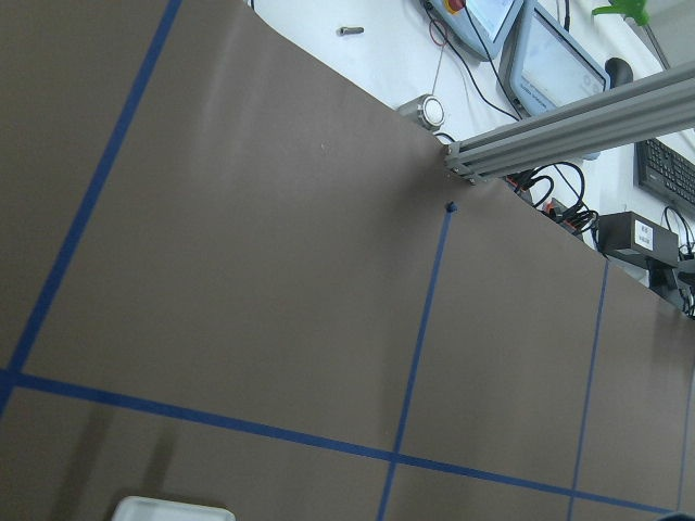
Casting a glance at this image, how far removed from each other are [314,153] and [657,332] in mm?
838

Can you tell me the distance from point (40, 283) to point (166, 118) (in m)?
0.18

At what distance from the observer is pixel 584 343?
33.30 inches

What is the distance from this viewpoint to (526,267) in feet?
2.50

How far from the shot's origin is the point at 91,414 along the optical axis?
1.341 feet

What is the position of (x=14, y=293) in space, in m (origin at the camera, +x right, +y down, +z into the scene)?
(-0.254, 0.023, 0.384)

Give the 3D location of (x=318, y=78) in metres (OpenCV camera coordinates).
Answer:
(-0.033, -0.206, 0.563)

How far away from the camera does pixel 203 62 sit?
48.6 cm

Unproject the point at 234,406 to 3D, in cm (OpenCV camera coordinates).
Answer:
(-10.8, 13.6, 48.0)

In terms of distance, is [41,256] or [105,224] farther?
[105,224]

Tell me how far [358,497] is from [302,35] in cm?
58.1

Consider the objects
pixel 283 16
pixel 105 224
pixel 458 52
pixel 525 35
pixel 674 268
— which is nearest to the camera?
pixel 105 224

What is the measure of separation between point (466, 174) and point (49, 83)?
481 millimetres

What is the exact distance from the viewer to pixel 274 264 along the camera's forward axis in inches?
20.27

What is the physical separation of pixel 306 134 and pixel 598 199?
0.79 metres

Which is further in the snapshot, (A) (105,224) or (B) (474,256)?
(B) (474,256)

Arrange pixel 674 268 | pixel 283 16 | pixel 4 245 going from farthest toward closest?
pixel 674 268 > pixel 283 16 > pixel 4 245

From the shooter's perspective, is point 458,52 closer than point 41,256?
No

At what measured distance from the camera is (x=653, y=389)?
97.9cm

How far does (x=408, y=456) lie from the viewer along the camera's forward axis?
1.977 ft

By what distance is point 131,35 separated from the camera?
44.8cm

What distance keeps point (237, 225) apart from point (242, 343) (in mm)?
115

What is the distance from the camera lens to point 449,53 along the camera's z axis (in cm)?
84.8
